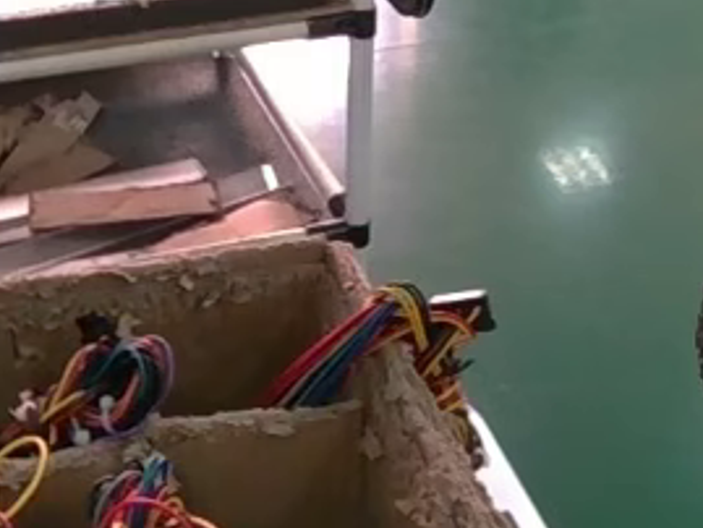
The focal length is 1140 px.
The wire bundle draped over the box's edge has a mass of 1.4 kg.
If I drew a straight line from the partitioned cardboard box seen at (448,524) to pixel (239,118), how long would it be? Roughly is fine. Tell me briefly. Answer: About 1219 millimeters, straight-line.
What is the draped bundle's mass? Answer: The draped bundle has a mass of 1.4 kg.
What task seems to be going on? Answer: Sorting or handling wire harnesses
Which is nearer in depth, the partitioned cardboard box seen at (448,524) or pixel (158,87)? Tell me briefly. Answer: It looks like the partitioned cardboard box seen at (448,524) is nearer.
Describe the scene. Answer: A worn, divided brown box holds bundles of colourful wires, with one bundle hanging over its right edge. Behind it is a metal-framed rack or cart with flat pieces of brown material on its shelf. The floor is a shiny green that reflects a bright light.
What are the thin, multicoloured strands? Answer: Bundles of electrical wires
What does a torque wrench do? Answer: It tightens a bolt or nut to a set amount of torque.
